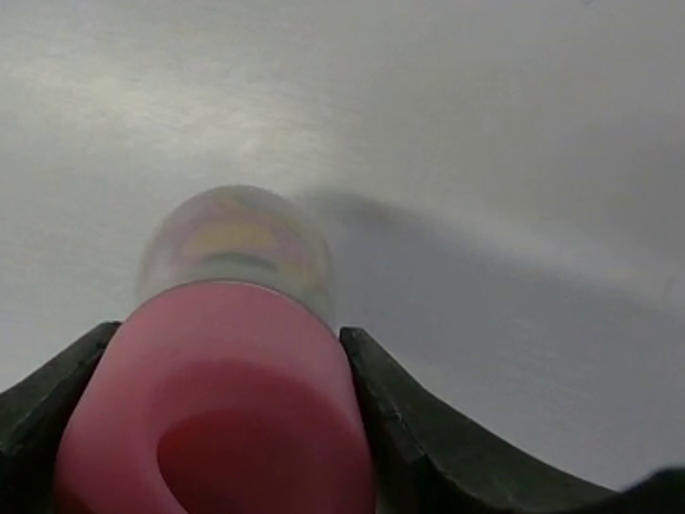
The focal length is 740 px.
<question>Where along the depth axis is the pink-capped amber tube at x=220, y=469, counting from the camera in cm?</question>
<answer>Approx. 9.0 centimetres.</answer>
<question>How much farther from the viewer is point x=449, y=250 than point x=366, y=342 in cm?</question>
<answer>Approx. 12.8 centimetres.</answer>
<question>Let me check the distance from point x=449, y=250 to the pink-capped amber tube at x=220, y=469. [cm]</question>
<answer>Approx. 18.1 centimetres.</answer>
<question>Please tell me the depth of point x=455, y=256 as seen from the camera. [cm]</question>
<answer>Approx. 26.0 centimetres.</answer>
